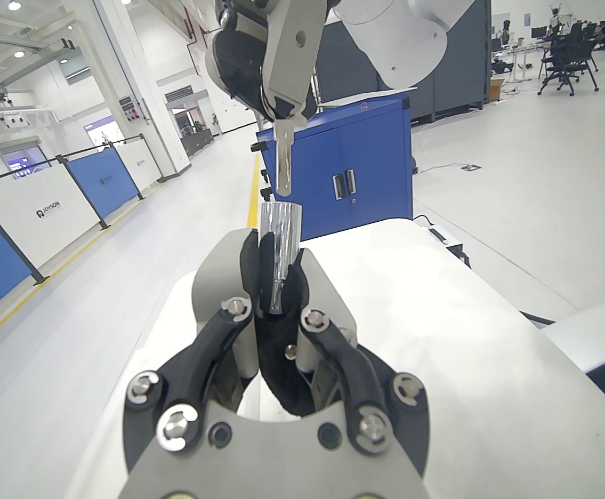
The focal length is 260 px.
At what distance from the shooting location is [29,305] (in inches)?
80.60

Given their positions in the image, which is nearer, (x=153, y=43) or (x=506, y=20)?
(x=506, y=20)

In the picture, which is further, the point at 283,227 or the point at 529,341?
the point at 529,341

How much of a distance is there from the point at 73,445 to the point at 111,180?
4332 mm

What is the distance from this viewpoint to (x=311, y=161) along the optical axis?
1083 millimetres

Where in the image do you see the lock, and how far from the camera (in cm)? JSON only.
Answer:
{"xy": [280, 247], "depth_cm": 11.3}

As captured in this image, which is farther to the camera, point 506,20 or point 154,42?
point 154,42

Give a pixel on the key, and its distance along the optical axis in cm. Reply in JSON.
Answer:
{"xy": [283, 162], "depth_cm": 12.7}

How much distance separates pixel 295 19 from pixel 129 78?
20.712ft

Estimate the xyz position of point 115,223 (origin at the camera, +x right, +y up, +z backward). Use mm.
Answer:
(-2911, 409, -3673)

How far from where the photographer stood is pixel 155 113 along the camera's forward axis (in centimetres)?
507.4

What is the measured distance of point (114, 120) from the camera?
16.189 ft

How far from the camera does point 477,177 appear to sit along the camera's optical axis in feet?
7.21

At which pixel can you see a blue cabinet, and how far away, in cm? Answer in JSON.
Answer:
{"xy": [356, 173], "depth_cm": 114.0}

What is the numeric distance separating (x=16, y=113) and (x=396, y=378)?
697.8cm

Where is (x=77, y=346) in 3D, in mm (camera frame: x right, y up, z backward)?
(-1435, -619, -1435)

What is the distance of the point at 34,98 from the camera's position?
4425 mm

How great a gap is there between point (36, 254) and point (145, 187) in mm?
2769

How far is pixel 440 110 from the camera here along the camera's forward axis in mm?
4084

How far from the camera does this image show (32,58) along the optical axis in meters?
3.94
